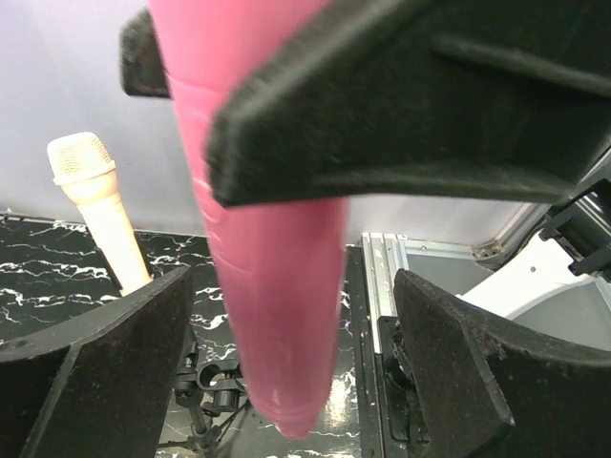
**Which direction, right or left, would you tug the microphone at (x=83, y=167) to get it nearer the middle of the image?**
Right

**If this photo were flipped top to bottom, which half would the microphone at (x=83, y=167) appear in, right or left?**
Left

